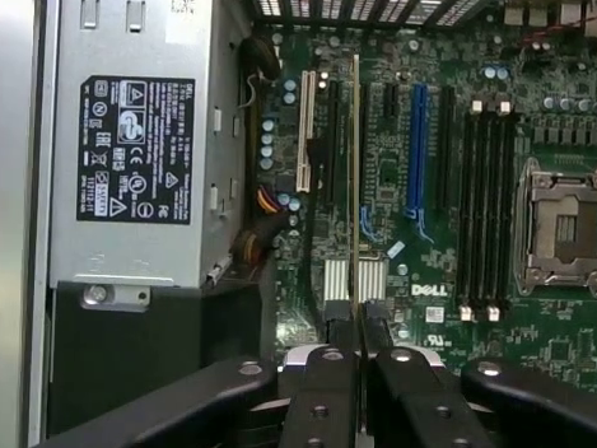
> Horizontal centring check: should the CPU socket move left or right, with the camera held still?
left
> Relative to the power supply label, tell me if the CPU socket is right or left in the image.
right
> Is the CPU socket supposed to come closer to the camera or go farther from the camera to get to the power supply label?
closer
